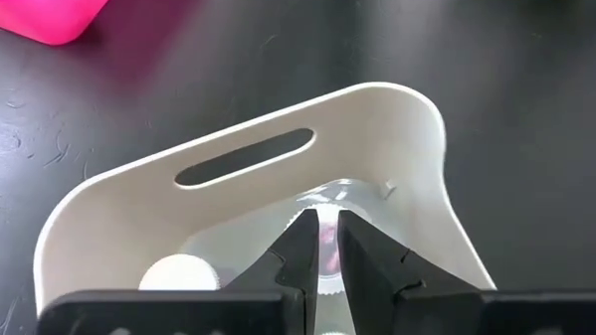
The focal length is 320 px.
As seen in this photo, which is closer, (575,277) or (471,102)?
(575,277)

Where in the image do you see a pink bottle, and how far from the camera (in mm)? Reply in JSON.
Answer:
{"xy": [326, 246], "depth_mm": 117}

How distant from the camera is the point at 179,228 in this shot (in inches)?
6.43

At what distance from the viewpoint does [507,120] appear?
19.5cm

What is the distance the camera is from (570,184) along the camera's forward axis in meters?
0.181

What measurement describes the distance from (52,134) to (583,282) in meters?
0.318

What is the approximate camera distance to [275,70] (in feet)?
0.703

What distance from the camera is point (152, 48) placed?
22.5cm

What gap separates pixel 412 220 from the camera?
6.21 inches

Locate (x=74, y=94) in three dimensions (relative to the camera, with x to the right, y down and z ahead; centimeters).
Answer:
(-15.1, -4.9, 21.5)

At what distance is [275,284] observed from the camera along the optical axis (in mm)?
59

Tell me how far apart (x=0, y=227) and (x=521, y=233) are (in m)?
0.295

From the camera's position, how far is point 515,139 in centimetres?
19.1

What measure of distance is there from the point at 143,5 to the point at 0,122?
12.5cm

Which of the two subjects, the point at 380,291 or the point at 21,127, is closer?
the point at 380,291

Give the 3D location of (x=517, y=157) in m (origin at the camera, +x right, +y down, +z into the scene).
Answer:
(0.129, -0.006, 0.187)

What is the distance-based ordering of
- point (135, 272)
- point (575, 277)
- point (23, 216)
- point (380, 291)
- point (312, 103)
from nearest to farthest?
1. point (380, 291)
2. point (312, 103)
3. point (135, 272)
4. point (575, 277)
5. point (23, 216)

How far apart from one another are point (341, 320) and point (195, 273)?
8.8 centimetres
